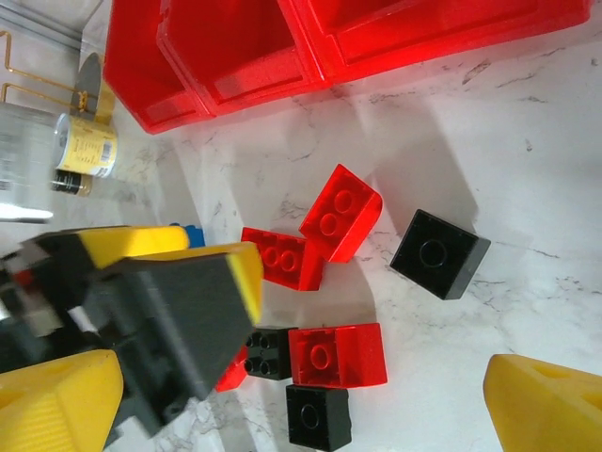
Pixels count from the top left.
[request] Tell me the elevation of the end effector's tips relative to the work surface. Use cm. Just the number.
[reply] 11.6
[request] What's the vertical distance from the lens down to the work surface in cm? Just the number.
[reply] 18.8
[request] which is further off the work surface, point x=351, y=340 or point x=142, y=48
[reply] point x=142, y=48
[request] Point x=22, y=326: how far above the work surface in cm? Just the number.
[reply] 15.5
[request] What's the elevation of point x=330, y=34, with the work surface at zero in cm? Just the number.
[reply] 4.9
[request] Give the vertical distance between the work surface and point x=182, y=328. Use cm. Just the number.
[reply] 11.6
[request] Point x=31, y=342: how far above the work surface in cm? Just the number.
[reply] 15.2
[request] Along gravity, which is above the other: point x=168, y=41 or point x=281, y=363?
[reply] point x=168, y=41
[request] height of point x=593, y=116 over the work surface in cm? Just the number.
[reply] 0.0
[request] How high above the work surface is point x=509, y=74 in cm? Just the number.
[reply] 0.0
